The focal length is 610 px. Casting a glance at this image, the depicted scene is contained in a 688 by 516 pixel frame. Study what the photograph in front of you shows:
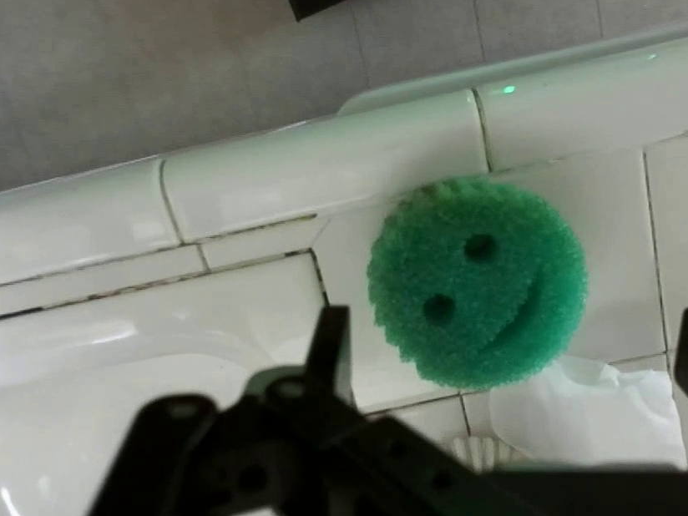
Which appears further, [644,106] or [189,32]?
[189,32]

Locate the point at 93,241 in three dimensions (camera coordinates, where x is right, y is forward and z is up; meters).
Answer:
(-0.122, 0.315, 0.008)

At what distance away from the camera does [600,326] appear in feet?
1.006

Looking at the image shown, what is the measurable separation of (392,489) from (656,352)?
275 mm

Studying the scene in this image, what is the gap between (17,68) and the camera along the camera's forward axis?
49.26 inches

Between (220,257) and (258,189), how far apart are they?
0.040 meters

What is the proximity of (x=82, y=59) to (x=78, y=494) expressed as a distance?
915mm

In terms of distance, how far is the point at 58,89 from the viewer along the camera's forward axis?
1256 millimetres

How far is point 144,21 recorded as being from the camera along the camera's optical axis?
1.200 metres

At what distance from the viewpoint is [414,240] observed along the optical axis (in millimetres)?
264

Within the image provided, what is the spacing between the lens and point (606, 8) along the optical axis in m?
1.108

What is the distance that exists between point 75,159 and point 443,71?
0.758 meters

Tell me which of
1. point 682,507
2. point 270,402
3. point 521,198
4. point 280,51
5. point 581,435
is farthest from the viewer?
point 280,51

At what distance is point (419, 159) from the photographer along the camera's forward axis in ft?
0.958

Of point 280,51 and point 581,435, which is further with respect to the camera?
point 280,51

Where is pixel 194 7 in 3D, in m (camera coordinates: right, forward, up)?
(-0.277, 1.183, 0.472)

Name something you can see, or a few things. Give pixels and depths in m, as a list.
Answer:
- green round sponge (478,282): 0.265 m

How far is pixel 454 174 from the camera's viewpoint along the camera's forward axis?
0.959 ft
